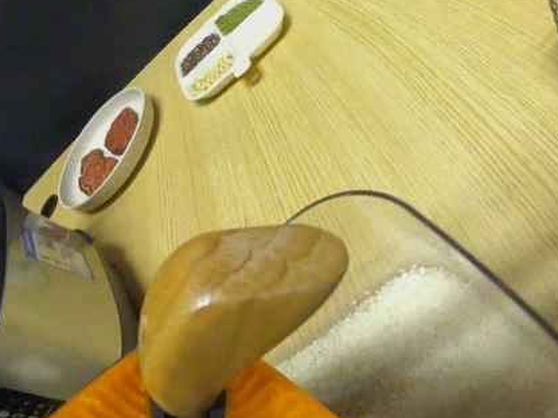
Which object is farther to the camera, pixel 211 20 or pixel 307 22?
pixel 211 20

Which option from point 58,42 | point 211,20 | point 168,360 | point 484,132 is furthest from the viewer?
point 58,42

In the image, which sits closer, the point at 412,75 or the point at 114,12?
the point at 412,75

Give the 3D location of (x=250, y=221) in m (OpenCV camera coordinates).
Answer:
(-0.021, 0.011, 0.333)

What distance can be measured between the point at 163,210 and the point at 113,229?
9.3 centimetres

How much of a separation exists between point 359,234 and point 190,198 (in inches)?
7.56

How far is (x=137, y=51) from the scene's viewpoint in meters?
0.666

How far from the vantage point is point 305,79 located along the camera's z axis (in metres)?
0.369

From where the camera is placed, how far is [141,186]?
18.58 inches

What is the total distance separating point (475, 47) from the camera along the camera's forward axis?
261 mm

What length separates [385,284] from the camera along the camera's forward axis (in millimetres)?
234

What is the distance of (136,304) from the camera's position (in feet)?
1.243

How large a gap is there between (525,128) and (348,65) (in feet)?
0.559

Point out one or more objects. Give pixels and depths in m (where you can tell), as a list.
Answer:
- open rice cooker (18, 317)
- clear rice container (461, 371)
- wooden table (488, 170): 0.226 m
- small plate (109, 149)
- wooden spoon (240, 311): 0.083 m

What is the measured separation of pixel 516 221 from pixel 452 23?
179mm

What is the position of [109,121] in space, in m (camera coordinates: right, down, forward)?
(-0.248, -0.144, 0.589)

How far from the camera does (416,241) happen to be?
236 millimetres

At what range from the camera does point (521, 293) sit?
185mm
